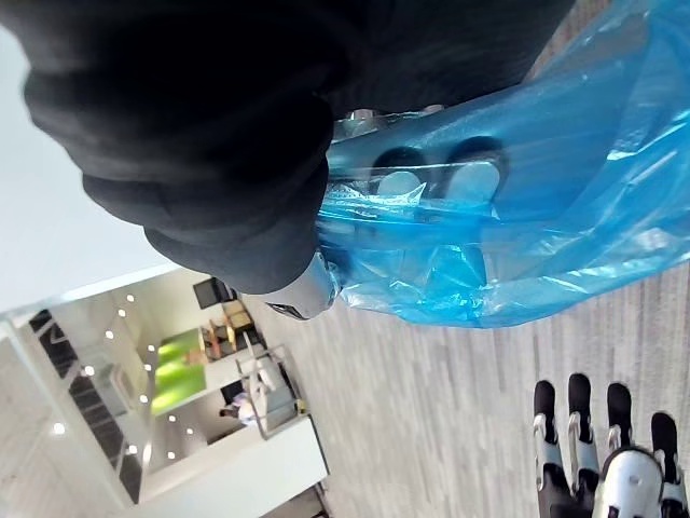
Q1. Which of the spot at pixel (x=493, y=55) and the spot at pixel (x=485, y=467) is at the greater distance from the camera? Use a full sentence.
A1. Of the pair the spot at pixel (x=493, y=55) and the spot at pixel (x=485, y=467), the one farther out is the spot at pixel (x=485, y=467).

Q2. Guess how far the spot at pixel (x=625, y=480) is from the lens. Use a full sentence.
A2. In camera coordinates, the spot at pixel (x=625, y=480) has a depth of 19.1cm.

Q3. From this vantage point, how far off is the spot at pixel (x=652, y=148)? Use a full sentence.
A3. Measured from the camera, the spot at pixel (x=652, y=148) is 7.9cm away.

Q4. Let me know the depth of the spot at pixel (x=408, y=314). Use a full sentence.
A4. The camera's distance to the spot at pixel (x=408, y=314) comes out to 13.6cm.

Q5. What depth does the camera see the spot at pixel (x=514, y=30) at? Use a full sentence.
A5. The distance between the lens and the spot at pixel (x=514, y=30) is 7.6cm.

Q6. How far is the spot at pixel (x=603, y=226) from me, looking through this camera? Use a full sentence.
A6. The spot at pixel (x=603, y=226) lies at roughly 8.7cm from the camera.

